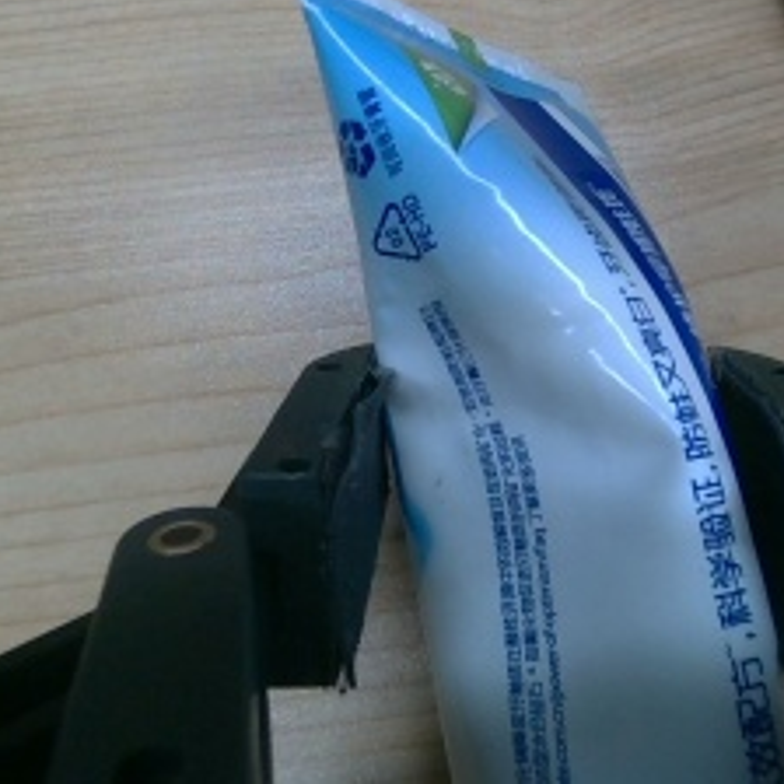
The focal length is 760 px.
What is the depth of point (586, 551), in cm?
8.2
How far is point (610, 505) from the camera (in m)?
0.080
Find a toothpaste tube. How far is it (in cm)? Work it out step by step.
Location: (589, 572)
Opposite edges: (390, 393), (692, 332)
Size in pixels = √((692 - 390)² + (393 - 332)²) = 308 px
Actual size ≈ 3.2 cm
Depth = focal length · actual size / size in pixels = 760 · 3.2 / 308 = 7.9 cm
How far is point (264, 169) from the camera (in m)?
0.129
